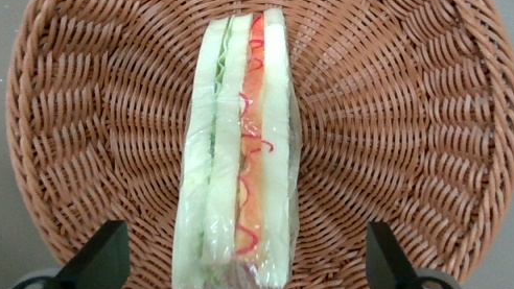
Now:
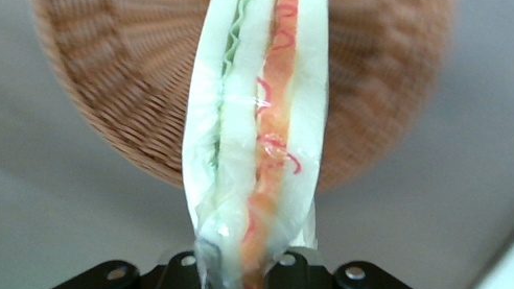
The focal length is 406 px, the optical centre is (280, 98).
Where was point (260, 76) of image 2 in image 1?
moved
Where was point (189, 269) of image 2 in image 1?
on the gripper
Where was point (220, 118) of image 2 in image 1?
moved
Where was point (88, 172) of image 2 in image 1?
out of view
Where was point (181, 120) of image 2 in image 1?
[169, 249]
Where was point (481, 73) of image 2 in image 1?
[512, 218]
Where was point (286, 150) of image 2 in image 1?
moved
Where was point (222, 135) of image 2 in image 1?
moved
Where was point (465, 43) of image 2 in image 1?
hidden
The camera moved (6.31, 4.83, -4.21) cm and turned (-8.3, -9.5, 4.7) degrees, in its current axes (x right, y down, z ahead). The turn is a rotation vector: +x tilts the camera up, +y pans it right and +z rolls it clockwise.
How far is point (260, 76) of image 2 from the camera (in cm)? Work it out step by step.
Match in image 1: it moved, so can't triangulate
Depth by eye ~ 13.6 cm
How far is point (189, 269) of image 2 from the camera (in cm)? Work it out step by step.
Match in image 1: it moves with the camera, so can't triangulate
Depth by eye ~ 11.2 cm
